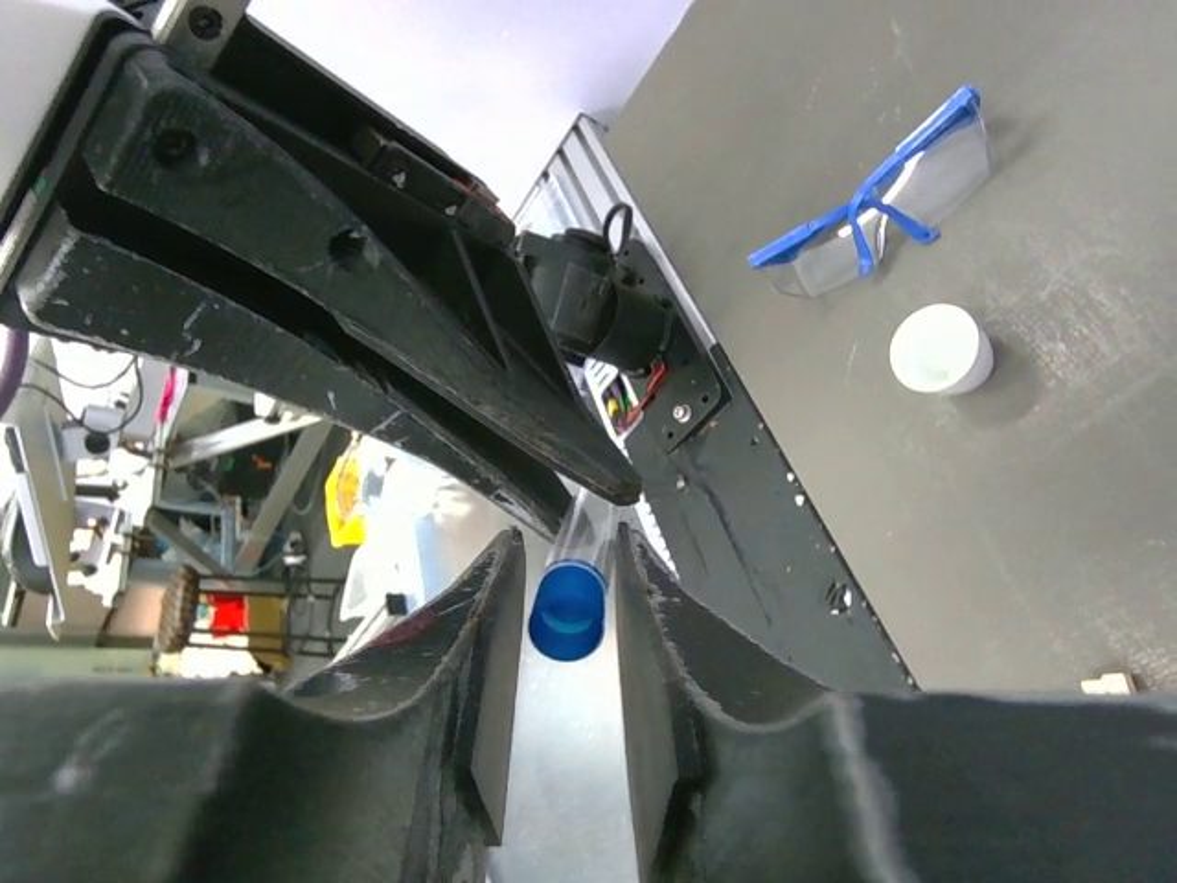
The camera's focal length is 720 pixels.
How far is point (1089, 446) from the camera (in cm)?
33.2
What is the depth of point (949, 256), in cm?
40.4
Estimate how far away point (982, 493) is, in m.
0.37
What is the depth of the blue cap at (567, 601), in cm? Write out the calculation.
Physical span ≈ 1.7 cm
Edge pixels: (564, 661), (569, 562)
Span in the image = √((569 − 564)² + (661 − 562)²) = 99 px
Distance from the camera = focal length × physical span ÷ span in the image = 720 × 1.7 ÷ 99 = 12.4 cm
